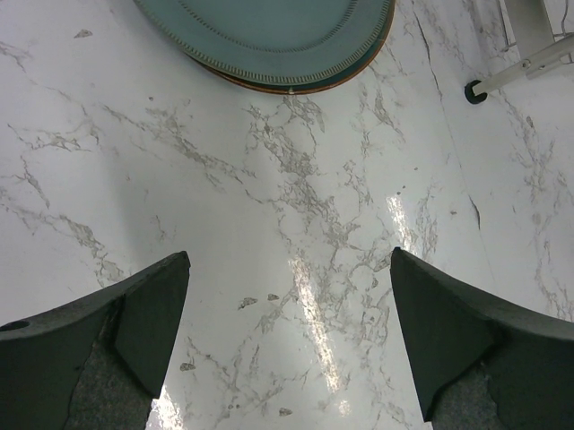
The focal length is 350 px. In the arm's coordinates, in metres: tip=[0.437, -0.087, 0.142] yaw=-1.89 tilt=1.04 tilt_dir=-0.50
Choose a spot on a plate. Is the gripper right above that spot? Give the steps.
Plate: at (272, 42)
Spot straight below the gripper: (240, 261)
Gap right in the picture ~ 0.016 m
Gap up in the picture ~ 0.165 m
Picture right, in the arm's axes = (cos(yaw), sin(yaw)) = (cos(-1.89), sin(-1.89)) = (-0.314, -0.949)
Picture up, in the arm's axes = (-sin(yaw), cos(yaw)) = (0.949, -0.314)
Move = gap right * picture right + gap up * picture up = 0.016 * (-0.314, -0.949) + 0.165 * (0.949, -0.314) = (0.152, -0.067) m
New position = tip + move = (0.437, -0.087) + (0.152, -0.067) = (0.589, -0.154) m
Distance to move = sqrt(0.152**2 + (-0.067)**2) = 0.166 m
Lined up (within 0.02 m)? 0.166 >= 0.02, so no
